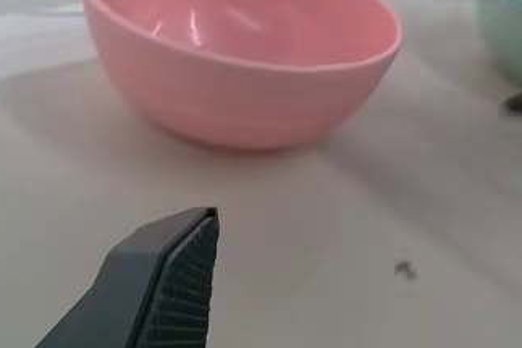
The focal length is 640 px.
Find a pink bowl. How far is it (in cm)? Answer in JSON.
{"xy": [238, 39], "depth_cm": 33.8}
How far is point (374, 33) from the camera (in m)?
0.31
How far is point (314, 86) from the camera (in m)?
0.24
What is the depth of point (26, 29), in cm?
35.7
